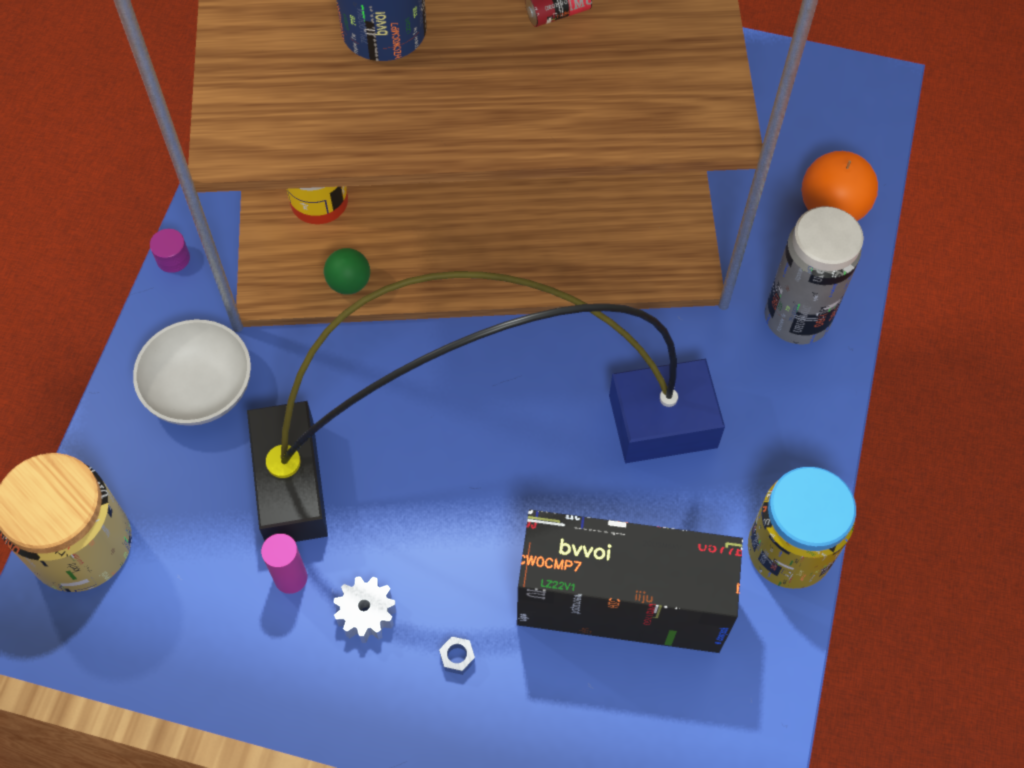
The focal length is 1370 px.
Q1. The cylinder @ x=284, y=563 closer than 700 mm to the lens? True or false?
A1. false

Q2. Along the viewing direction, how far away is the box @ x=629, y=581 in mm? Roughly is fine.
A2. 1053 mm

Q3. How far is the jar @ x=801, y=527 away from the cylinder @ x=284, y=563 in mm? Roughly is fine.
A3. 411 mm

